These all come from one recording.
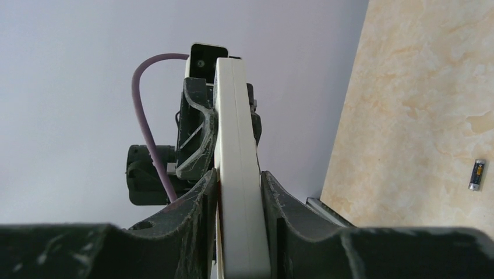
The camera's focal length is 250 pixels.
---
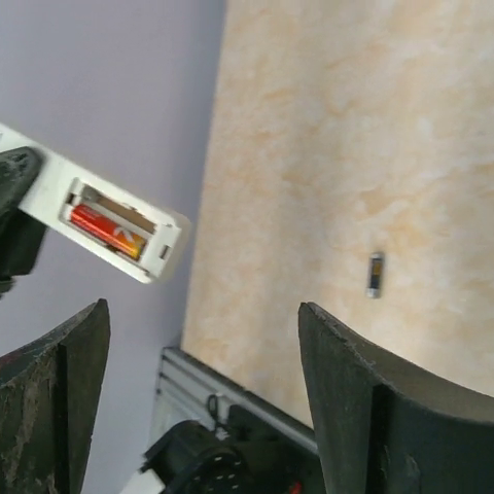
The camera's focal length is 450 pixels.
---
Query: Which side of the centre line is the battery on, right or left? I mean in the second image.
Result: left
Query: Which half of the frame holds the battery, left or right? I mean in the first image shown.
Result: right
